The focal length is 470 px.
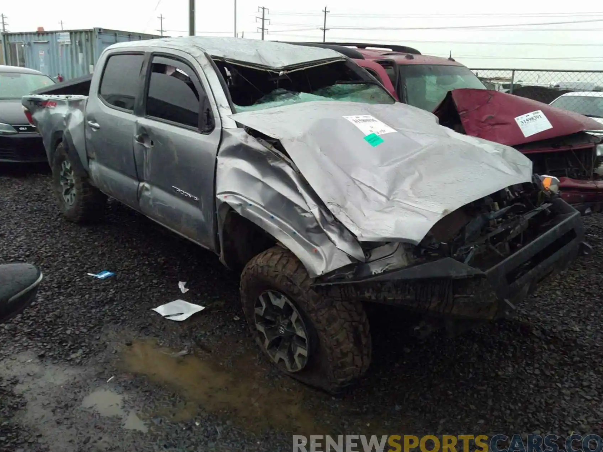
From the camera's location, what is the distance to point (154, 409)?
2.56 meters

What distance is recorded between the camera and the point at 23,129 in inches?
275

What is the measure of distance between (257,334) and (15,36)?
19.5 metres

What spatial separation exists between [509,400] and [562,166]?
9.58 feet

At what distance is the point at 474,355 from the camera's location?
10.1 feet

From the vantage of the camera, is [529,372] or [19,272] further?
[529,372]

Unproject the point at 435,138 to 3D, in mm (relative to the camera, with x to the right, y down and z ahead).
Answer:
(879, -578, 3106)

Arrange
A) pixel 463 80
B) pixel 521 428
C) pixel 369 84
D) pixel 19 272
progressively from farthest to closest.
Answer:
pixel 463 80, pixel 369 84, pixel 521 428, pixel 19 272

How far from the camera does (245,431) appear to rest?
2.44m

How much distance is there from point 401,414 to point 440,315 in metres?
0.66

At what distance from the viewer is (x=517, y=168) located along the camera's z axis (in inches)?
116

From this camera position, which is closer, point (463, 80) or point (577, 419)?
point (577, 419)

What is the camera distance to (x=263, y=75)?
3.56 meters

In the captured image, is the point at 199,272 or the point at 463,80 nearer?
the point at 199,272

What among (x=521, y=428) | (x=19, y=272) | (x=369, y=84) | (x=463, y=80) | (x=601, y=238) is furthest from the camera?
(x=463, y=80)

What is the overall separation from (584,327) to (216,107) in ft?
9.87

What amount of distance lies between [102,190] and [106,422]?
250cm

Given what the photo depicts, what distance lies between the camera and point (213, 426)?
8.06 ft

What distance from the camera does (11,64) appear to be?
59.4ft

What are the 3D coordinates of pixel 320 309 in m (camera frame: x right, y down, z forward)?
(0.10, 0.43, 2.44)

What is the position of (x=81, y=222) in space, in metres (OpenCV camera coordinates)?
(-2.35, -0.04, 5.06)

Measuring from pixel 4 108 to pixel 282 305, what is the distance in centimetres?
661

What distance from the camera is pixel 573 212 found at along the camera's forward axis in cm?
299
